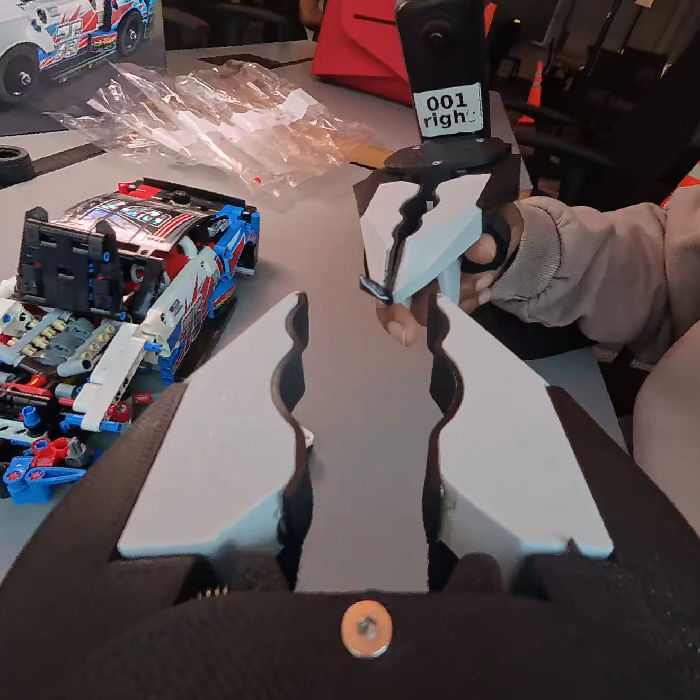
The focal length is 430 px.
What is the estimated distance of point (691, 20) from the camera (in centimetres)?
445.9

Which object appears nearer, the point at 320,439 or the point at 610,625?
the point at 610,625

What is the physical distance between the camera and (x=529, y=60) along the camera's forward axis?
15.651ft

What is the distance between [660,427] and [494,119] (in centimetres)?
100.8

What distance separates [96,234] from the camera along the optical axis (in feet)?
0.739

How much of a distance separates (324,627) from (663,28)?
22.413 feet

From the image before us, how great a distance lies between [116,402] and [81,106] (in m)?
0.522

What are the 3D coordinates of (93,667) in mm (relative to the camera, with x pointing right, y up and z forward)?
(-28, -35, 49)

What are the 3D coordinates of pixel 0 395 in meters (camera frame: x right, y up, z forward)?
(-0.162, -0.020, 0.208)

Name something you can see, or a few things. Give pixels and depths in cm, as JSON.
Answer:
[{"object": "half-built lego car", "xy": [92, 324], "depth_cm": 26.2}, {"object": "grey table", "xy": [345, 224], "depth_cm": 49.8}]

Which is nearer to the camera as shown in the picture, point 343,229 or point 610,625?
point 610,625

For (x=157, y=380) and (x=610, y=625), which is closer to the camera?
(x=610, y=625)

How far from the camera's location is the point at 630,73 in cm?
353.0

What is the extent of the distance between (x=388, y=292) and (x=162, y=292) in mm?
163

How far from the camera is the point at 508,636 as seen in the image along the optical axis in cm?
5.0

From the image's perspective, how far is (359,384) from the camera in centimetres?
30.5

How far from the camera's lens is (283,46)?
1.285m

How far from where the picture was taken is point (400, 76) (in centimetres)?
87.3
